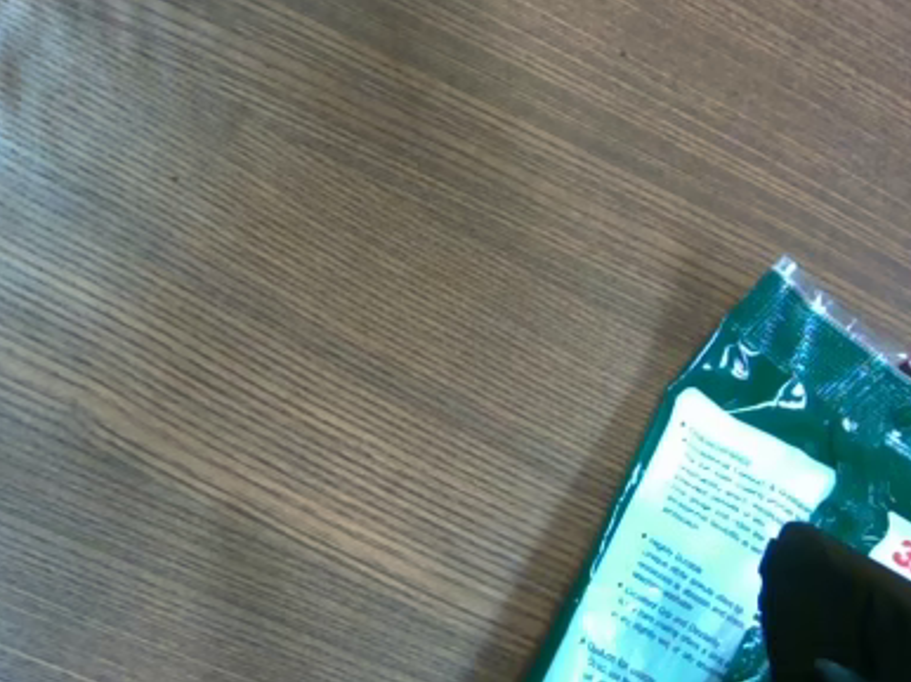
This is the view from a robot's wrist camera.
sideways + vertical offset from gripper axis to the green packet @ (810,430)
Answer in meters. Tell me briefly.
Shift 0.134 m right and 0.063 m down.
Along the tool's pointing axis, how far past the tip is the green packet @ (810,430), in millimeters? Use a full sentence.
The forward offset of the green packet @ (810,430) from the gripper's fingertips along the gripper's pointing direction is 118 mm.
